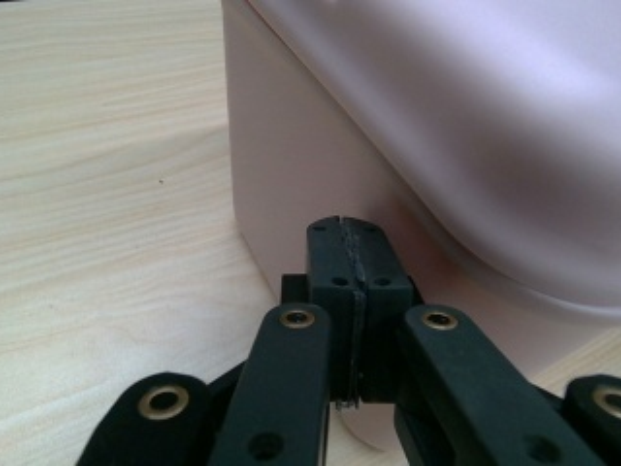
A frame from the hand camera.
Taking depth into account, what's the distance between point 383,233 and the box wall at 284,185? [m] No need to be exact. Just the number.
0.07
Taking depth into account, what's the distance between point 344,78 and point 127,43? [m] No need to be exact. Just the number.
0.32
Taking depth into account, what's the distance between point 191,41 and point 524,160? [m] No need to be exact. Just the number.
0.35
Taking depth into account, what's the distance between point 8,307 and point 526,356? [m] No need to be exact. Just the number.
0.21
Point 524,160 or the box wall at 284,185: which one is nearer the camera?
point 524,160
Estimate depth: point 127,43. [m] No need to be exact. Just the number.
0.34
